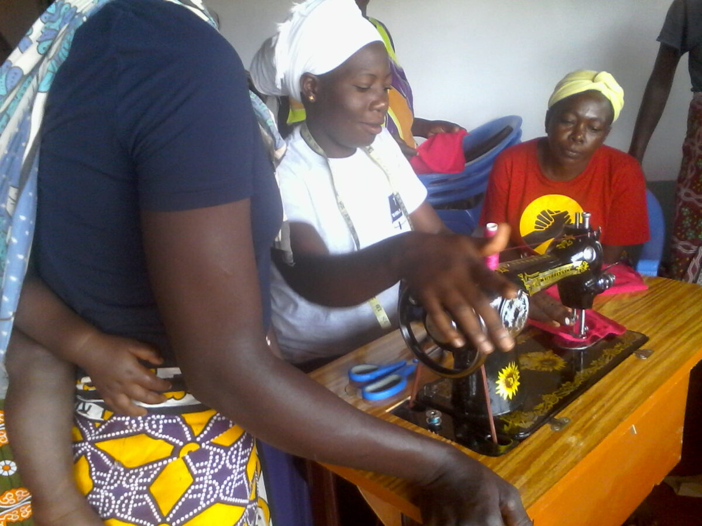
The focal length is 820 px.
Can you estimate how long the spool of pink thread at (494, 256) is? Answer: around 6 centimetres
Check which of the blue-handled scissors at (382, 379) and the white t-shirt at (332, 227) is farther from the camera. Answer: That would be the white t-shirt.
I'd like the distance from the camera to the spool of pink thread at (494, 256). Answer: Close to 108 centimetres.
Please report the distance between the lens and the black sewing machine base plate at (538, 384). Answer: About 126 centimetres.
